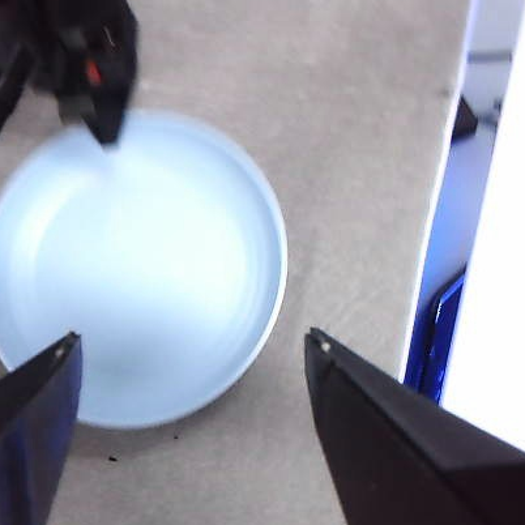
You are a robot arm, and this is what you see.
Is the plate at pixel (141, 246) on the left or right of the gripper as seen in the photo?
left
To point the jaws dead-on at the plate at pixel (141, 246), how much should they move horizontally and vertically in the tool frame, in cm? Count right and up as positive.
[-3.5, -7.6]
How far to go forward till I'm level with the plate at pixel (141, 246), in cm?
25.2
